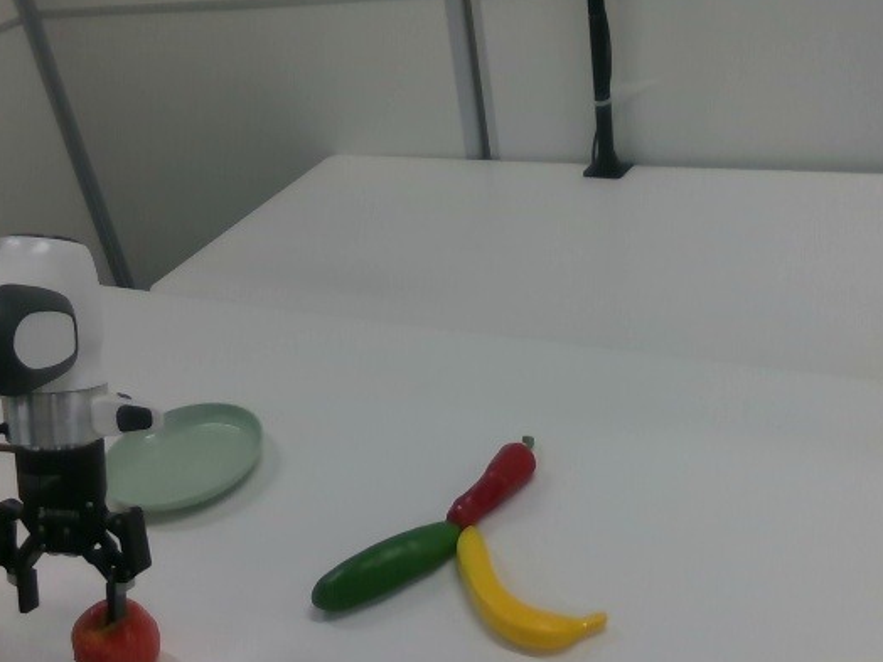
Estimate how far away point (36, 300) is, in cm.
81.4
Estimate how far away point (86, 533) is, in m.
0.922
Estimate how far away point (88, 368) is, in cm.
89.7
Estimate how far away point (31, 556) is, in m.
0.939
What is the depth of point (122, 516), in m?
0.911
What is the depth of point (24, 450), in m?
0.917
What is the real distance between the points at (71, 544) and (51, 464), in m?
0.085
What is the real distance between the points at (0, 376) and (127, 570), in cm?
22.2
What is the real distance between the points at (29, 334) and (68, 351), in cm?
4.7
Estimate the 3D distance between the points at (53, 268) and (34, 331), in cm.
7.4
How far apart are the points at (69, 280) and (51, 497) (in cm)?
19.1
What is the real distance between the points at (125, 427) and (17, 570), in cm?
17.3
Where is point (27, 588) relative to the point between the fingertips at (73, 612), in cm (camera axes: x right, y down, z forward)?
-4.3, -2.2, 0.2
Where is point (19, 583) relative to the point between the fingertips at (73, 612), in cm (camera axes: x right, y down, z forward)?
-4.8, -2.8, -0.5
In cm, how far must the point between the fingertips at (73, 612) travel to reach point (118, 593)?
6.0
